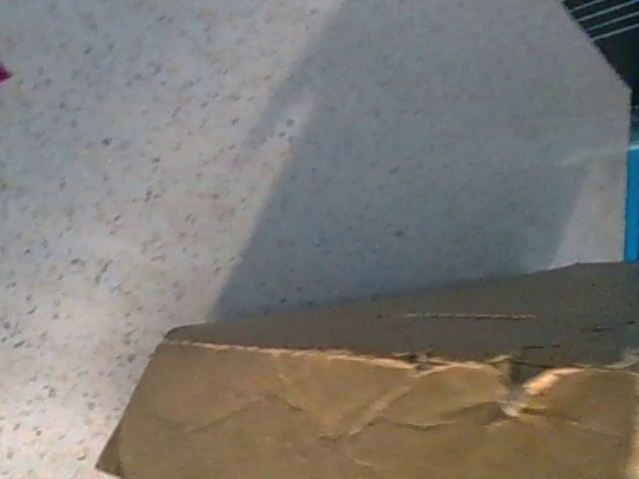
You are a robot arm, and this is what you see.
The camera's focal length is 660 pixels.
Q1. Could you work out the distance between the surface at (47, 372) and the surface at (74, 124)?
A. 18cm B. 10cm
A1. B. 10cm

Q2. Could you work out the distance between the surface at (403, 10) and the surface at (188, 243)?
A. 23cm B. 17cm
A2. A. 23cm

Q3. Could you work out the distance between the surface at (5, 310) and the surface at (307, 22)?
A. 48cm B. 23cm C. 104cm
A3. B. 23cm

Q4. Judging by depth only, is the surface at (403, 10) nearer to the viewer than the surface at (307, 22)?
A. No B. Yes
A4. A. No

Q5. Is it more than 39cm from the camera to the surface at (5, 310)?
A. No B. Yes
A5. A. No

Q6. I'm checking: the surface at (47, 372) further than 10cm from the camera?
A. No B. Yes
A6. B. Yes

